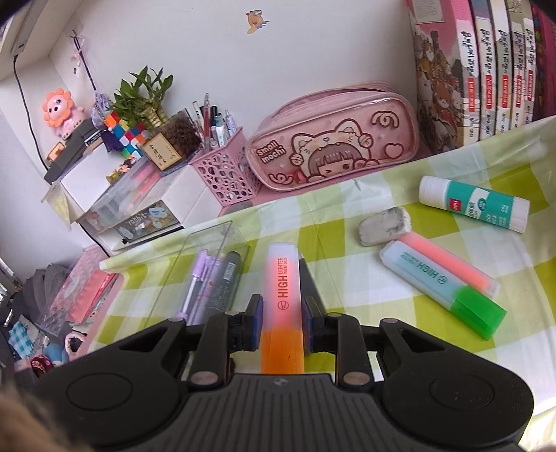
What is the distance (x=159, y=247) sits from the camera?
360mm

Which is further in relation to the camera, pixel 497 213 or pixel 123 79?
pixel 123 79

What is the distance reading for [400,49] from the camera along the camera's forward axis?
25.4cm

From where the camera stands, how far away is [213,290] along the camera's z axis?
25.8cm

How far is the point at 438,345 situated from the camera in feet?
0.218

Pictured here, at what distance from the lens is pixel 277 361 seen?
4.53 inches

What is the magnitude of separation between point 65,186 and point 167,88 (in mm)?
222

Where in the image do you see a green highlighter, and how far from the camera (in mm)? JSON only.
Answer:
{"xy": [445, 288], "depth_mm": 155}

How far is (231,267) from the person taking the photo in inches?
11.01

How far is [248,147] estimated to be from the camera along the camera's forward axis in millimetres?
321

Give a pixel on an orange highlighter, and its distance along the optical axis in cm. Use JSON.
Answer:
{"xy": [282, 302], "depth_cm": 13.7}

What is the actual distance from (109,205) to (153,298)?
15.6 cm

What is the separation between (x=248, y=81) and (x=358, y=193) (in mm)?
238

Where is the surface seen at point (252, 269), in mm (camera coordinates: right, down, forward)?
(-31, 31, 289)

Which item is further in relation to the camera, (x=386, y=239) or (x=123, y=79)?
(x=123, y=79)

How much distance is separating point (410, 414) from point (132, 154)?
1.622 ft

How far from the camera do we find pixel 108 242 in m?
0.429

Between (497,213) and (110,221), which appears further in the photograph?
(110,221)

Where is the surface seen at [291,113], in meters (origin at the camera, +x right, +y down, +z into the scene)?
(0.015, -0.157, 0.290)

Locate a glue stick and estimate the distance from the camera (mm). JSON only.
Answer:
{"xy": [474, 203], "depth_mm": 176}

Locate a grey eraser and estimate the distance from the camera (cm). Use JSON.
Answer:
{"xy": [384, 226], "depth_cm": 21.2}

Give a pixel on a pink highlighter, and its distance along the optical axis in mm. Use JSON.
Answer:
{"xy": [452, 264], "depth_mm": 163}
